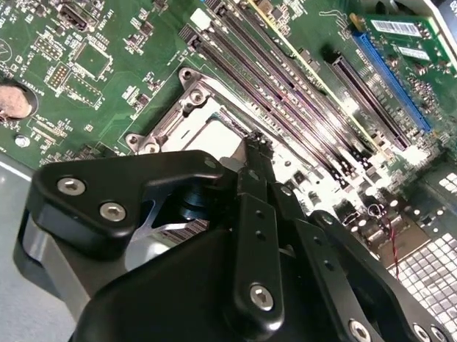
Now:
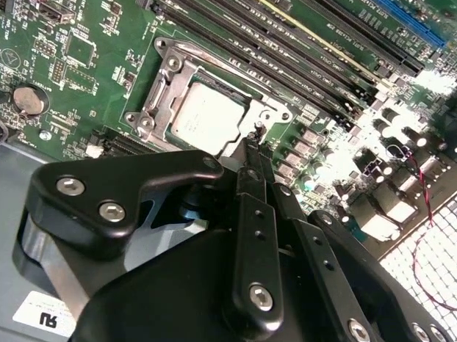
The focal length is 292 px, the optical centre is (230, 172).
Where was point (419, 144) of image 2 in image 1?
[391, 204]
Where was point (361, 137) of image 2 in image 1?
[345, 190]
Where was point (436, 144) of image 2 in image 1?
[403, 206]
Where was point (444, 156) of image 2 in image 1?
[406, 216]
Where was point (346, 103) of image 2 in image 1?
[342, 161]
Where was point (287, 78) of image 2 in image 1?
[298, 131]
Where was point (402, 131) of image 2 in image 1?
[379, 189]
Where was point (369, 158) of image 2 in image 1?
[349, 209]
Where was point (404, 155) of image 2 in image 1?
[380, 213]
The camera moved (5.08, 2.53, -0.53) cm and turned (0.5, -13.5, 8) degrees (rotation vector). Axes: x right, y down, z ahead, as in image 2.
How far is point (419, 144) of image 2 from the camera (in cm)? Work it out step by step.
Same point in image 1: (391, 204)
Lens distortion: small
Without the rotation = (391, 204) rotated by (-0.5, 13.5, -8) degrees = (500, 180)
Parallax in x = 500 − 419 = 81 px
Pixels from centre = 500 − 230 = 270 px
Depth = (focal length × move right − pixels from centre × move ahead) / parallax = (292 × 5.08 − 270 × (-0.53)) / 81 = (1483.36 − (-143.1)) / 81 = 1626.46 / 81 = 20.1 cm
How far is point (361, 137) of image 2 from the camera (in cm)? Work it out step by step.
Same point in image 1: (345, 190)
Lens distortion: small
Without the rotation = (345, 190) rotated by (-0.5, 13.5, -8) degrees = (436, 172)
Parallax in x = 436 − 361 = 75 px
Pixels from centre = 436 − 230 = 206 px
Depth = (focal length × move right − pixels from centre × move ahead) / parallax = (292 × 5.08 − 206 × (-0.53)) / 75 = (1483.36 − (-109.18)) / 75 = 1592.54 / 75 = 21.2 cm
